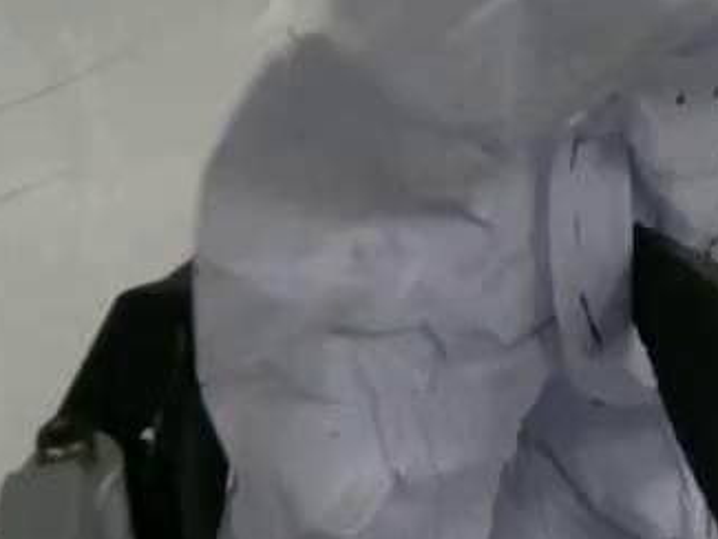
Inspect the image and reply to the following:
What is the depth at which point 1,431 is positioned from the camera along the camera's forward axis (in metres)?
0.153

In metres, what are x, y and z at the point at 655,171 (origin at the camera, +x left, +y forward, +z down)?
(-0.049, 0.116, -0.012)

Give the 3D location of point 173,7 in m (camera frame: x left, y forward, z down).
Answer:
(0.068, 0.263, -0.072)

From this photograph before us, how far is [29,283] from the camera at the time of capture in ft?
0.585

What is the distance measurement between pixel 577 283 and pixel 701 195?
24mm

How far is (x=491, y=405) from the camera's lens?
0.120 m

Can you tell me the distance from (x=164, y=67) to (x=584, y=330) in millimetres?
165

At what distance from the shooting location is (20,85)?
0.231 metres

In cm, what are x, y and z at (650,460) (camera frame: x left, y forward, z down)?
(-5.8, 14.0, 2.8)

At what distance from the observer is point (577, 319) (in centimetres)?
12.1

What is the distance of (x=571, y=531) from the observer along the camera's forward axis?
14.5 cm

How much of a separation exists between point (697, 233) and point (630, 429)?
0.033 m

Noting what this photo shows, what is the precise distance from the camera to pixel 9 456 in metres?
0.149

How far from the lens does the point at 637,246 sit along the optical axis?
4.86 inches

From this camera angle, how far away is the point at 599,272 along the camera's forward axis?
0.398 feet

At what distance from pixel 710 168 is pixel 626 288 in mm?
20

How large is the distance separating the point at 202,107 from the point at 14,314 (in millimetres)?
78
